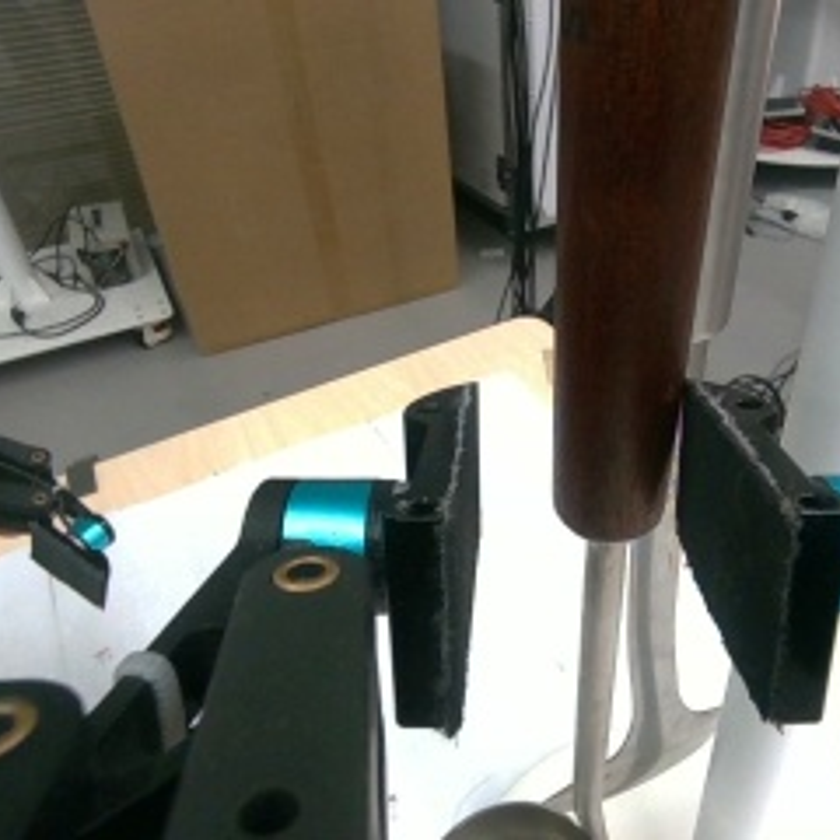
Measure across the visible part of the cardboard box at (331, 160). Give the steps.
Real size ≈ 72.3 cm
Edge pixels: (142, 177), (445, 151)
Apparent size = √((445 - 142)² + (177 - 151)²) = 304 px
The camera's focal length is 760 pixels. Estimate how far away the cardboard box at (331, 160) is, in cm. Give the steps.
Distance = focal length × real size / apparent size = 760 × 72.3 / 304 = 180.8 cm
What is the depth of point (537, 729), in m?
0.407
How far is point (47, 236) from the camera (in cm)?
224.1
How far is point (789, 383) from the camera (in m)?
1.786
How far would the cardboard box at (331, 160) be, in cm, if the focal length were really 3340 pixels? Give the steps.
Distance = focal length × real size / apparent size = 3340 × 72.3 / 304 = 794.3 cm
